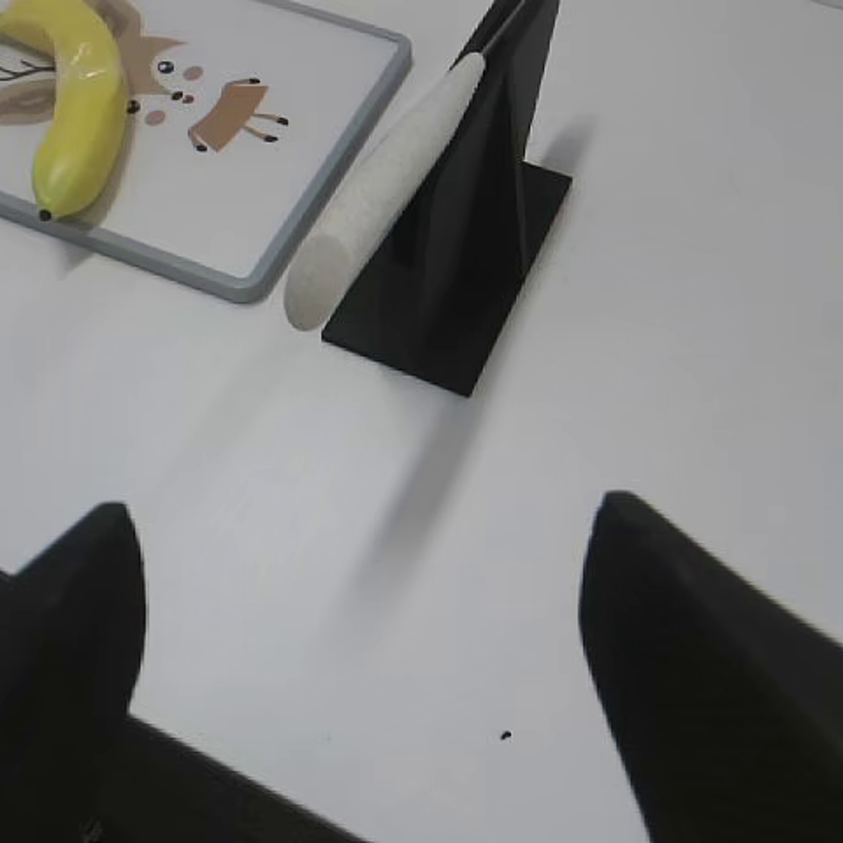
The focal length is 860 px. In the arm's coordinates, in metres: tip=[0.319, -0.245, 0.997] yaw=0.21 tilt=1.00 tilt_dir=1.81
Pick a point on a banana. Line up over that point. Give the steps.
Banana: pixel (76, 158)
Spot straight below the gripper: (386, 798)
Offset right in the picture ≈ -0.146 m
Offset up in the picture ≈ 0.286 m
Picture right, in the arm's axes = (cos(yaw), sin(yaw)) = (cos(0.21), sin(0.21)) = (0.978, 0.208)
Picture up, in the arm's axes = (-sin(yaw), cos(yaw)) = (-0.208, 0.978)
Move = offset right × picture right + offset up × picture up = -0.146 × (0.978, 0.208) + 0.286 × (-0.208, 0.978) = (-0.202, 0.249) m
New position = tip + move = (0.319, -0.245) + (-0.202, 0.249) = (0.117, 0.004) m
Distance to move = √((-0.202)² + 0.249²) = 0.321 m
Lined up before the move (within 0.02 m)? 0.321 ≥ 0.02, so no
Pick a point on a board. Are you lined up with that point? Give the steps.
Board: pixel (259, 95)
Spot straight below the gripper: (386, 798)
Offset right in the picture ≈ -0.065 m
Offset up in the picture ≈ 0.369 m
Picture right, in the arm's axes = (cos(yaw), sin(yaw)) = (cos(0.21), sin(0.21)) = (0.978, 0.208)
Picture up, in the arm's axes = (-sin(yaw), cos(yaw)) = (-0.208, 0.978)
Move = offset right × picture right + offset up × picture up = -0.065 × (0.978, 0.208) + 0.369 × (-0.208, 0.978) = (-0.140, 0.347) m
New position = tip + move = (0.319, -0.245) + (-0.140, 0.347) = (0.179, 0.102) m
Distance to move = √((-0.140)² + 0.347²) = 0.374 m
Lined up (within 0.02 m)? 0.374 ≥ 0.02, so no
